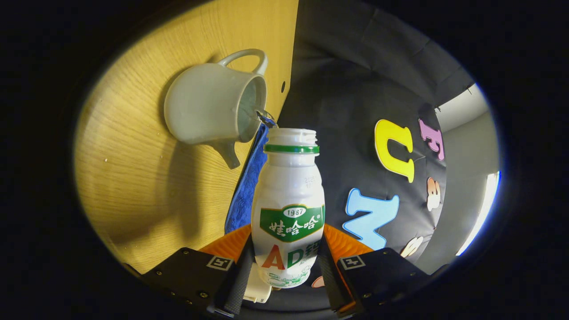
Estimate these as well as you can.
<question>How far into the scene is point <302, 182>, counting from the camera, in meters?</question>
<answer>0.084 m</answer>
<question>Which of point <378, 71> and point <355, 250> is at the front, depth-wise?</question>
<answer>point <355, 250></answer>
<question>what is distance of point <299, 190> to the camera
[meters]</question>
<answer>0.083 m</answer>
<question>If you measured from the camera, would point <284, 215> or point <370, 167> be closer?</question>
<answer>point <284, 215></answer>
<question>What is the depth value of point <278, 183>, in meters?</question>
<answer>0.085 m</answer>
